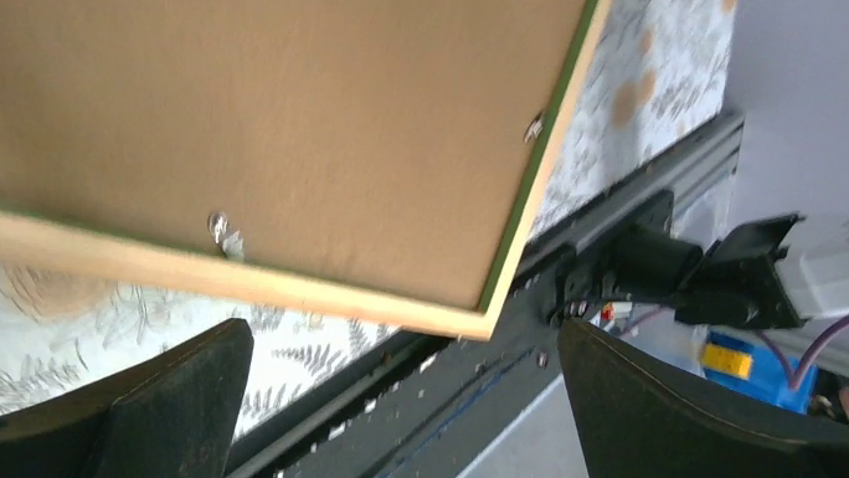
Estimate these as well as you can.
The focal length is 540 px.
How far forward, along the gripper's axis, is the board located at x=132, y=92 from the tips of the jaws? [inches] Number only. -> 2.9
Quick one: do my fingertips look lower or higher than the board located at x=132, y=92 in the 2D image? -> Lower.
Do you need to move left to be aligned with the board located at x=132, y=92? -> Yep.
